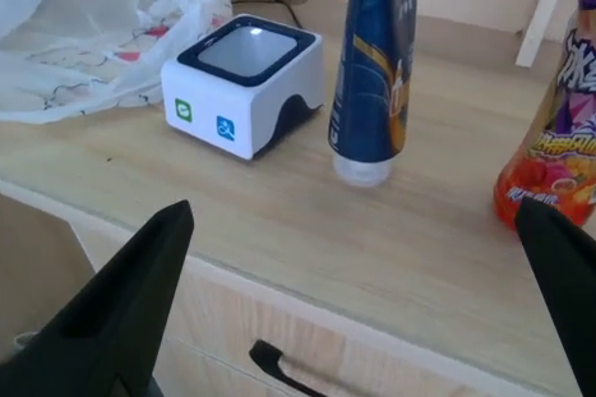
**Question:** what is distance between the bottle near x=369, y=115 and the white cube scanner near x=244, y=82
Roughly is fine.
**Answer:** 11 centimeters.

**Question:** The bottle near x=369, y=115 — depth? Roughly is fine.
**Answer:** 27 centimeters.

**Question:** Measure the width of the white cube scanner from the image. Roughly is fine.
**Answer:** 14 centimeters.

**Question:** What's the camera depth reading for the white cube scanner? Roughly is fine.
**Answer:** 32 centimeters.

